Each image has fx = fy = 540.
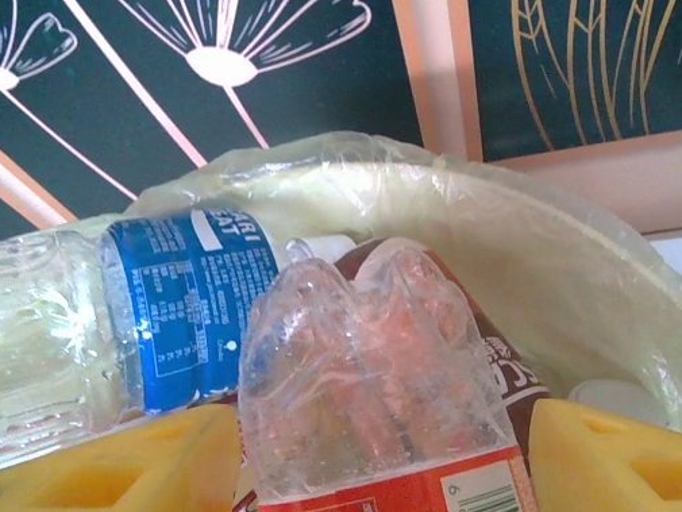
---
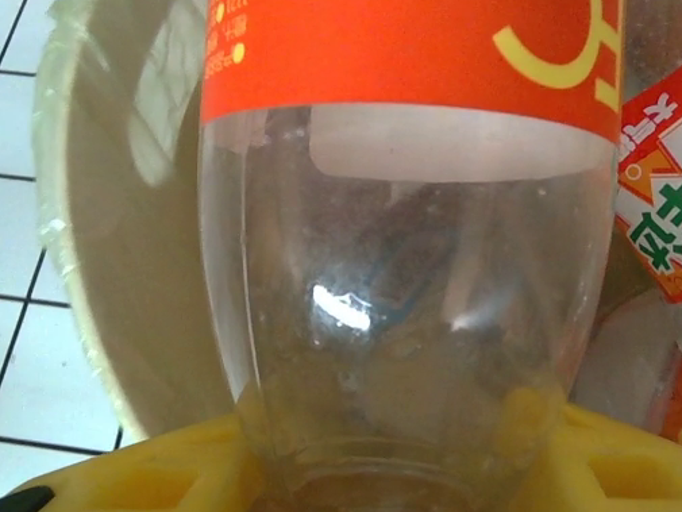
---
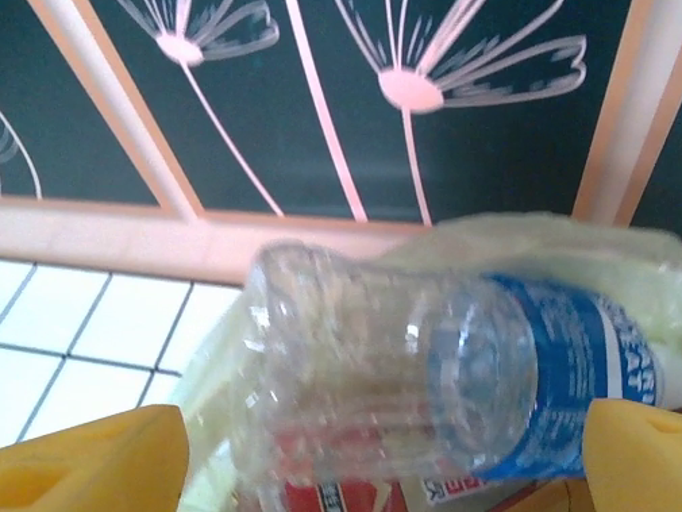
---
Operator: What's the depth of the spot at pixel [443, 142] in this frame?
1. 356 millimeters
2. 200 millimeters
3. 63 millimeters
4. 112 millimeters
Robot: 1. 356 millimeters
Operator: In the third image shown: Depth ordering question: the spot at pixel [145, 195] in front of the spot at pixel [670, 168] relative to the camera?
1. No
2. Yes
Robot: 1. No
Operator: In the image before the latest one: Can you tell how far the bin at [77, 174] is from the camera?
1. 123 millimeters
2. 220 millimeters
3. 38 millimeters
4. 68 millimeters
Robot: 1. 123 millimeters
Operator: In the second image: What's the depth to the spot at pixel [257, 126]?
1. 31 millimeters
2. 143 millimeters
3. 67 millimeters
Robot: 3. 67 millimeters
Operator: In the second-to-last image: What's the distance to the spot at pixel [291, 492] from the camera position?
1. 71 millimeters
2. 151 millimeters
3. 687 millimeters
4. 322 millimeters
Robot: 1. 71 millimeters
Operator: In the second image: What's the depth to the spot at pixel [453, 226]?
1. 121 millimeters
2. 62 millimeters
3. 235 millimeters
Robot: 2. 62 millimeters
